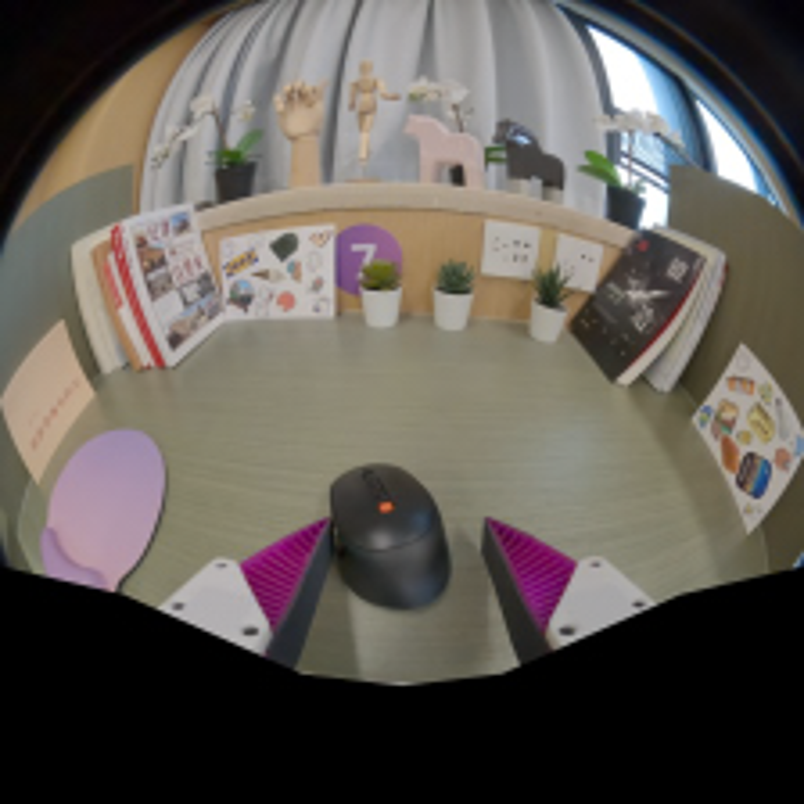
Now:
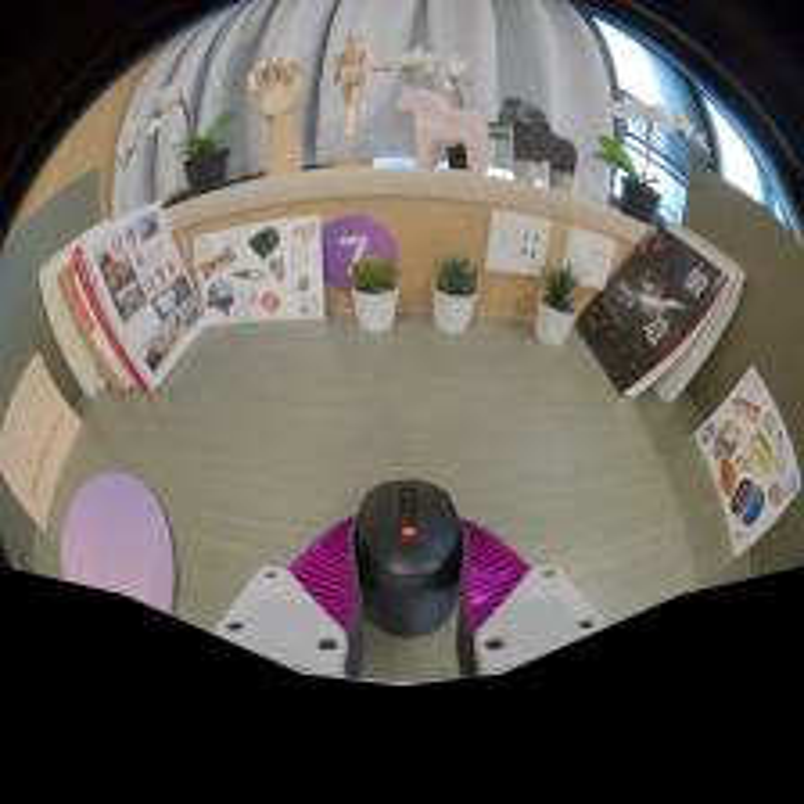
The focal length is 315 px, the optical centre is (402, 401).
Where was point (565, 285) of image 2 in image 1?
[554, 284]
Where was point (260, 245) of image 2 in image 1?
[280, 249]
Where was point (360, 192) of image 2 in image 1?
[370, 203]
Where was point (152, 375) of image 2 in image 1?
[171, 353]
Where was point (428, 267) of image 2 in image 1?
[429, 272]
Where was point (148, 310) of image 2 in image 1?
[175, 295]
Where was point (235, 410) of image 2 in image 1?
[246, 383]
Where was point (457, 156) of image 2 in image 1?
[456, 175]
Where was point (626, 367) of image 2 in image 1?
[616, 357]
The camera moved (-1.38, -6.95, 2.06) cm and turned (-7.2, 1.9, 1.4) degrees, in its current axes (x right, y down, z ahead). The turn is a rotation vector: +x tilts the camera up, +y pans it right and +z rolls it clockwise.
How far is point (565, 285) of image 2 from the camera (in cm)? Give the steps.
Match in image 1: (554, 284)
Lens distortion: too large to triangulate
Depth by eye ≈ 36.2 cm
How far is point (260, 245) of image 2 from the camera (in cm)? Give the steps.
Match in image 1: (280, 249)
Lens distortion: too large to triangulate
Depth by eye ≈ 37.0 cm
